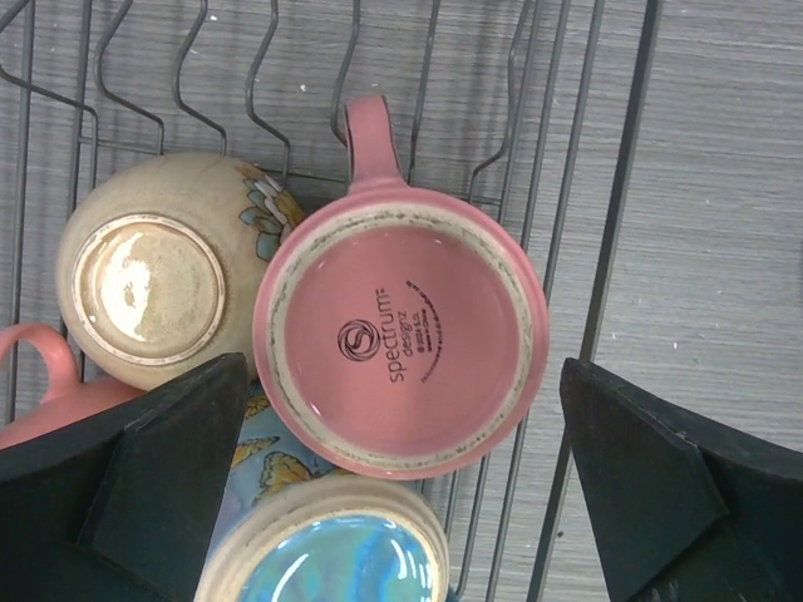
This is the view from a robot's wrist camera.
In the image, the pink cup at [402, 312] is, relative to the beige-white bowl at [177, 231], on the right.
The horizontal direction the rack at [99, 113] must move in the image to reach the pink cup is right.
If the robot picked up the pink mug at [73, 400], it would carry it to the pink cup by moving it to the right in the frame.
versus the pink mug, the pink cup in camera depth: closer
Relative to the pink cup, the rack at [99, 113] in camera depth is farther.
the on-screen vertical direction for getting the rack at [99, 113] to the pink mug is down
